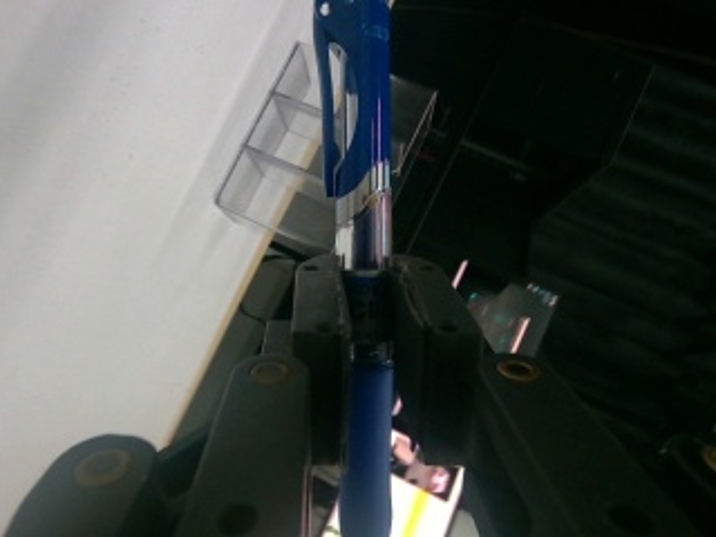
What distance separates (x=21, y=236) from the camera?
0.174 meters

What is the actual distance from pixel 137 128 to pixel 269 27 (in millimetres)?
116

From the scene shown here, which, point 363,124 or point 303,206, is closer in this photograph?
point 363,124

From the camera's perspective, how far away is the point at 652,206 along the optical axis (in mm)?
3140

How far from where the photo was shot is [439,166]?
6.952ft

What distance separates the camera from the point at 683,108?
3.081 meters

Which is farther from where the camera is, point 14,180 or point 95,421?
point 95,421

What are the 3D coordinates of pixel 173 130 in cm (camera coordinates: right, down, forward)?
(-9.3, -6.9, 23.7)

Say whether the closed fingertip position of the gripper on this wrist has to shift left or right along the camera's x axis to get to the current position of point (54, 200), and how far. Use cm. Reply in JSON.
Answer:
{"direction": "left", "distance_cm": 11.9}

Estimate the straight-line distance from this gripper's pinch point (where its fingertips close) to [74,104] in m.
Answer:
0.138

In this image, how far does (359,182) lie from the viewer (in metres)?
0.086

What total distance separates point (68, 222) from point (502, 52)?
7.643 ft

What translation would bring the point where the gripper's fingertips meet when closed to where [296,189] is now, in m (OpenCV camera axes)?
(-0.040, -0.057, 0.195)

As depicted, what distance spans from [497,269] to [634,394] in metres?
1.492

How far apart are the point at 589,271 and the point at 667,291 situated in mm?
475

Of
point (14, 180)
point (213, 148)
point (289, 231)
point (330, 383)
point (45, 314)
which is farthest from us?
point (289, 231)

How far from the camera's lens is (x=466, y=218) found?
263.2 cm

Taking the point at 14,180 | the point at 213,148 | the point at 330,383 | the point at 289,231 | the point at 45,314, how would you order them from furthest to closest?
the point at 289,231
the point at 213,148
the point at 45,314
the point at 14,180
the point at 330,383

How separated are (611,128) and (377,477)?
2.467 metres

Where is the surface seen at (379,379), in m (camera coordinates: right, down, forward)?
(0.004, 0.021, 0.094)

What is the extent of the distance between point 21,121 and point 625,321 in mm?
3580

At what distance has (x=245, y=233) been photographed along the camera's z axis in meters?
0.389

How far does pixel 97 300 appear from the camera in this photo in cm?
23.8

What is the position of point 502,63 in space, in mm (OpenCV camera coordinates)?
(647, -924, 2240)

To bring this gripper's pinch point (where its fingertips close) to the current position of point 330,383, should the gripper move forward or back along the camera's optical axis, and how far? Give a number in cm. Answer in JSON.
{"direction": "back", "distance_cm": 3.7}

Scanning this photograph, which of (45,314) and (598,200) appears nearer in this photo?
(45,314)

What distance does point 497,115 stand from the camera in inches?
89.05
